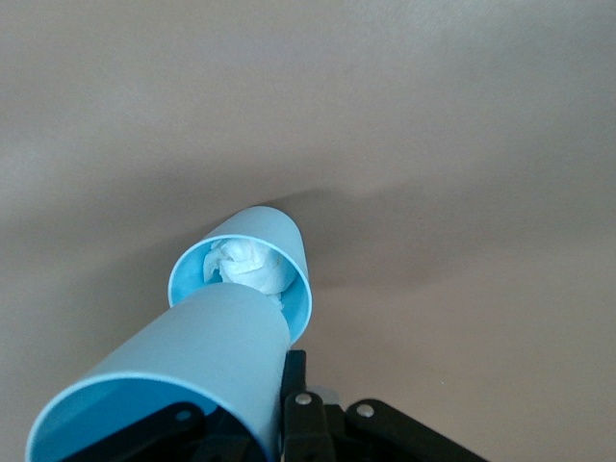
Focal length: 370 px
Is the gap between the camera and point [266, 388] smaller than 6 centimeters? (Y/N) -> N
